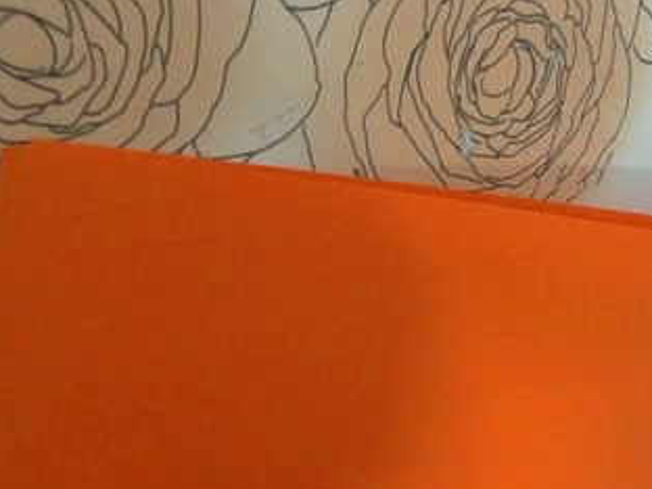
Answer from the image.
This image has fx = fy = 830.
Query: Give the depth of the spot at pixel (517, 251) relative to the camera. Roughly is fine.
Result: Approximately 4 in.
Query: Estimate depth: the spot at pixel (418, 483). Roughly is fine.
Result: The camera is 4 in from the spot at pixel (418, 483).
Query: How far is the spot at pixel (360, 113) from me, looking through this camera? Roughly is fine.
Result: 3 in.
Query: The spot at pixel (500, 189) — depth? Roughly is fine.
Result: Looks like 3 in.
Query: Depth estimate for the spot at pixel (233, 312), please. Roughly is fine.
Result: 3 in, roughly.
